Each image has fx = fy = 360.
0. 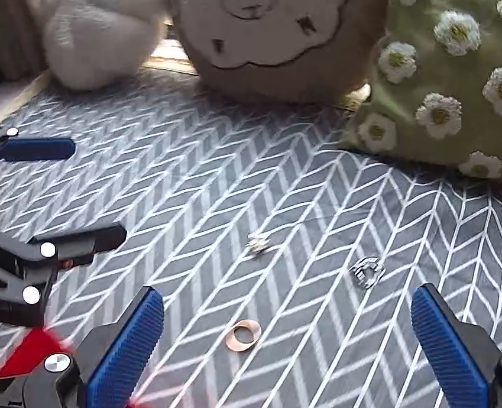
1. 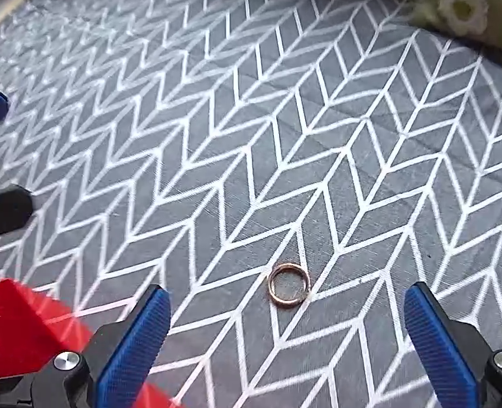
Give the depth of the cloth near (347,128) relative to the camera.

8.9 inches

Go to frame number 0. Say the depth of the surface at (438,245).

11.5 inches

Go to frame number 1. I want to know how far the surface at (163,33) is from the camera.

12.3 inches

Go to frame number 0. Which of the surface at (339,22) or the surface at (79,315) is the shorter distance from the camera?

The surface at (79,315)

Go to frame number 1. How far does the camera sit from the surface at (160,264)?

8.2 inches

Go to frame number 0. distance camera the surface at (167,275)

12.2 inches

